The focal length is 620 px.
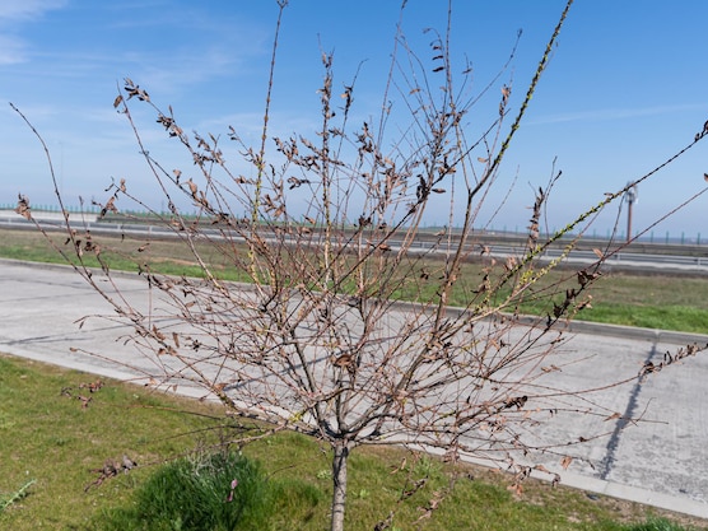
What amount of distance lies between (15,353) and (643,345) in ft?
32.3

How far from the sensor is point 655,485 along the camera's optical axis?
4.96 metres

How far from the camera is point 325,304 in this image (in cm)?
292

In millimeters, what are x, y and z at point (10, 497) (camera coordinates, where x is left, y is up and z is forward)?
(2293, -1548, 4109)

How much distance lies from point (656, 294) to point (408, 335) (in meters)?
16.2

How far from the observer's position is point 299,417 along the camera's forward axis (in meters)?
2.53

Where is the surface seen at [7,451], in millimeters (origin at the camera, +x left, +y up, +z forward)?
(2796, -1498, 4955)

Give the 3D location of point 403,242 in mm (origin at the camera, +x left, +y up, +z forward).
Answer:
(-216, 101, 2729)

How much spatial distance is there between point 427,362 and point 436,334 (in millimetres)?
167

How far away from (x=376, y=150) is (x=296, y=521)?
2432 mm

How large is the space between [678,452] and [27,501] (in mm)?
5434

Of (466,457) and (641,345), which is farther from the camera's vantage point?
(641,345)

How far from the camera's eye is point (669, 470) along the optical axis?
5.28m

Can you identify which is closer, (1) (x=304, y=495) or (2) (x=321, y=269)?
(2) (x=321, y=269)

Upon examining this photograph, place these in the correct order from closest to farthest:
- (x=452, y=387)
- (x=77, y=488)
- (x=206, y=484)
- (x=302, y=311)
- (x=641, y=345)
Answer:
1. (x=302, y=311)
2. (x=206, y=484)
3. (x=77, y=488)
4. (x=452, y=387)
5. (x=641, y=345)

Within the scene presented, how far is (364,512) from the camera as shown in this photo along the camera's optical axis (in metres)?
4.16

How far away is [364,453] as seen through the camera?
17.1 feet

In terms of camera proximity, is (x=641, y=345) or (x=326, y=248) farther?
(x=641, y=345)

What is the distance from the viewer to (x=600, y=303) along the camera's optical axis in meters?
14.3

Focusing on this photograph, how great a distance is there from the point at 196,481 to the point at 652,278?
845 inches

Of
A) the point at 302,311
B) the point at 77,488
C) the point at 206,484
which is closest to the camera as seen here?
the point at 302,311

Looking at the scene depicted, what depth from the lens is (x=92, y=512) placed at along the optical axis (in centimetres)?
404

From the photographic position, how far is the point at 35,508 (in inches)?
159
